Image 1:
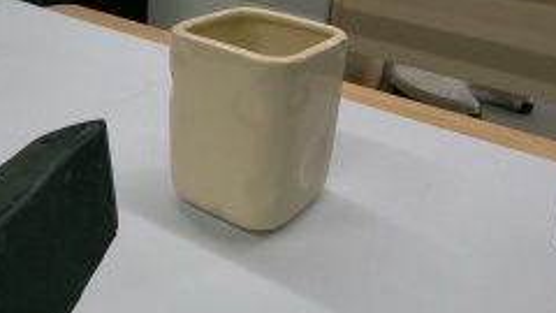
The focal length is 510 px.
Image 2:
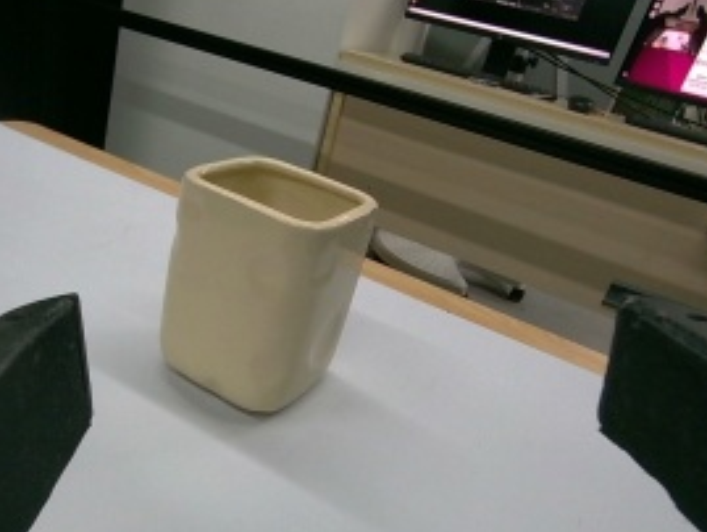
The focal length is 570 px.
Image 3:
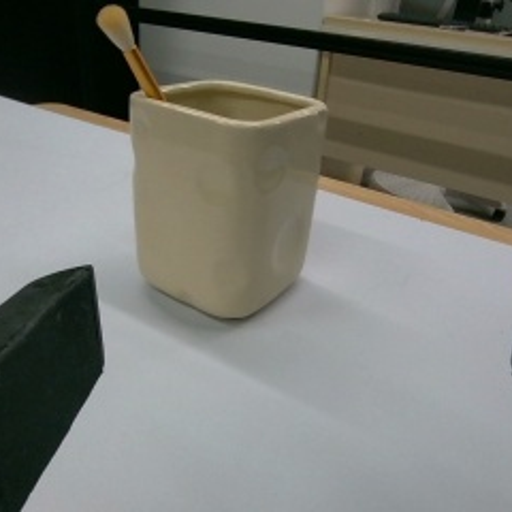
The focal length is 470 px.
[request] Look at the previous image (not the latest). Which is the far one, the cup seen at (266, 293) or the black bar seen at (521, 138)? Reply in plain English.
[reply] The more distant is the black bar.
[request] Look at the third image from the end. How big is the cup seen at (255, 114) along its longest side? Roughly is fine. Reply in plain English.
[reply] Approximately 135mm.
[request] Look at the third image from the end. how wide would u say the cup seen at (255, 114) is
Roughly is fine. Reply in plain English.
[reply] Probably around 94mm.
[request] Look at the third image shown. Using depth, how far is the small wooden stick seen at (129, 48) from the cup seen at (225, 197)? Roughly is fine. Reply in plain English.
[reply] 76mm
